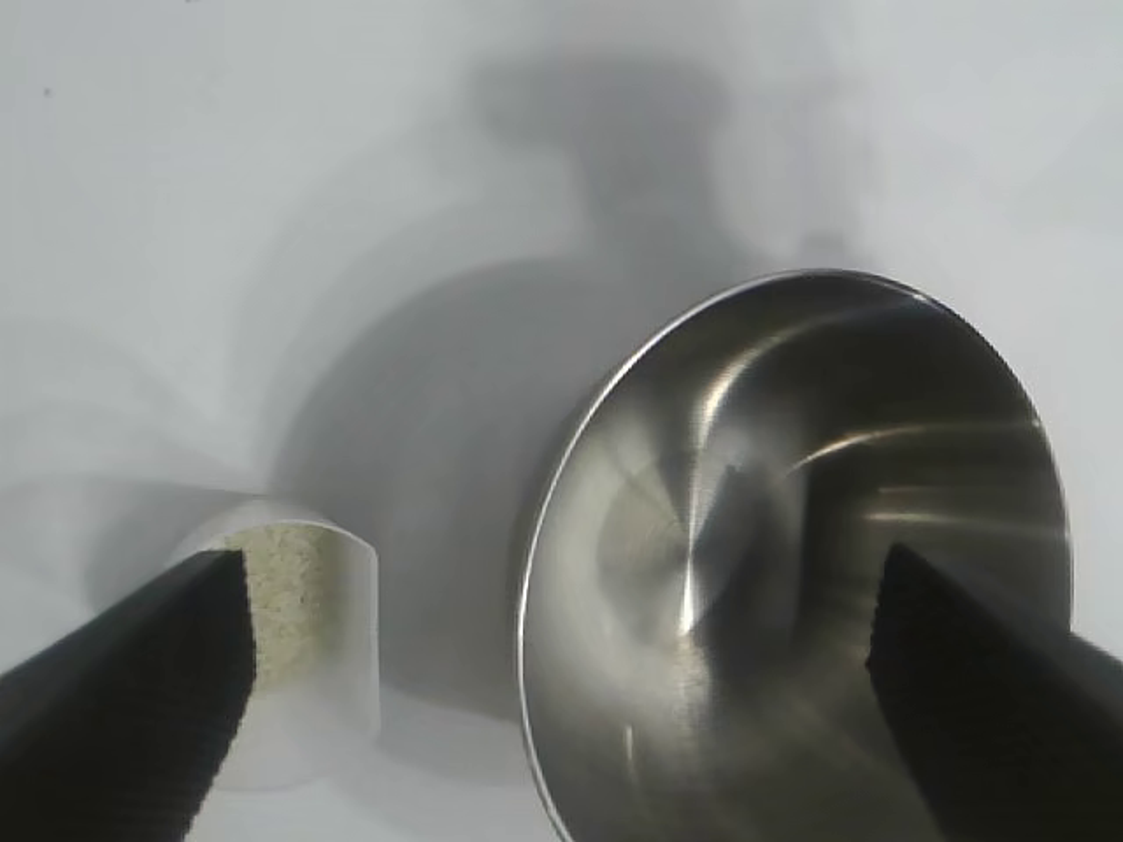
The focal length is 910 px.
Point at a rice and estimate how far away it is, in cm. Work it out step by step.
Position in the image: (290, 570)
Edge pixels: (278, 525), (308, 673)
Apparent span = √((308 - 278)² + (673 - 525)²) = 151 px
Real span ≈ 5.2 cm
Distance = focal length × real span / apparent span = 910 × 5.2 / 151 = 31.3 cm
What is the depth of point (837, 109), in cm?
40.6
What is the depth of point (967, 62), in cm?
44.1
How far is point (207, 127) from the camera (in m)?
0.305
